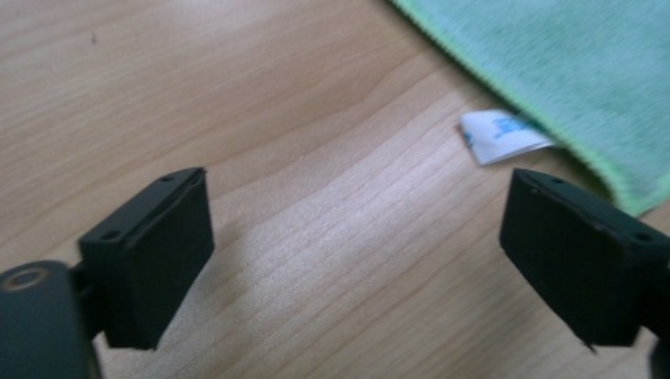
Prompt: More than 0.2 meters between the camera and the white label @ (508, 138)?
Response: no

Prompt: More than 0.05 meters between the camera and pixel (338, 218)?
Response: yes

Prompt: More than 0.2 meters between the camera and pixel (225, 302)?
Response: no

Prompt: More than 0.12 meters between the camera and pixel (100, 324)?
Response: no

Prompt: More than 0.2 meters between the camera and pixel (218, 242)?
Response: no

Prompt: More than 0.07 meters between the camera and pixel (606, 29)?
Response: yes

